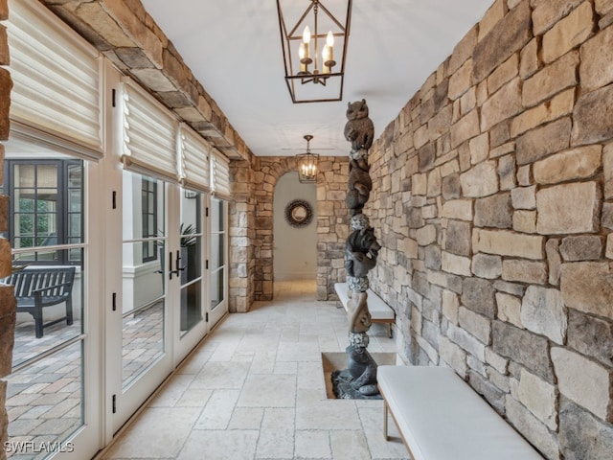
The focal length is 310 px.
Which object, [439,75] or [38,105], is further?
[439,75]

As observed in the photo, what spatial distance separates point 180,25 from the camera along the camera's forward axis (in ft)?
5.93

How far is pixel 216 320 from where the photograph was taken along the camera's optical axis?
4.06 metres

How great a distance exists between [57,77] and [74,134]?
0.85ft

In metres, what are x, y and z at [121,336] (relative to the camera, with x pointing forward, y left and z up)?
(1.96, 1.19, -0.69)

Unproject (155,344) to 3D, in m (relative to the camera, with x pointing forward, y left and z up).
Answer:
(2.52, 1.25, -0.95)

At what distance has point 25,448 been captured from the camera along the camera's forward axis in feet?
4.62

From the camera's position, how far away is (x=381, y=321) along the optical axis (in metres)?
3.12

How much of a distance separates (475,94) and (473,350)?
1456mm

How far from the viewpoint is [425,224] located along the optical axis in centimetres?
246

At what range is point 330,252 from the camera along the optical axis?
524cm

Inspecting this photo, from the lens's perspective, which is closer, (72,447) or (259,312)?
(72,447)

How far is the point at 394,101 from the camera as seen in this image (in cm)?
289

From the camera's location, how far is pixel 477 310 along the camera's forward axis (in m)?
1.70

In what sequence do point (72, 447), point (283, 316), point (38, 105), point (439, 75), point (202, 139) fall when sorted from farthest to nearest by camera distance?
point (283, 316)
point (202, 139)
point (439, 75)
point (72, 447)
point (38, 105)

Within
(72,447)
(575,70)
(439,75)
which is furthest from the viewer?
(439,75)

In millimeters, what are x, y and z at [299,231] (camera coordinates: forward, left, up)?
(7555, 178, -36)

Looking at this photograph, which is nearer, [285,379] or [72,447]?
[72,447]

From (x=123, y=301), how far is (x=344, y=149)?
3.68m

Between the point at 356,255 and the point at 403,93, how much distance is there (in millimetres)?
1503

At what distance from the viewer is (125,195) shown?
204cm

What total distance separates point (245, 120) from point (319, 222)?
7.57 ft

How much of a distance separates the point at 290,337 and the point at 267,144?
105 inches
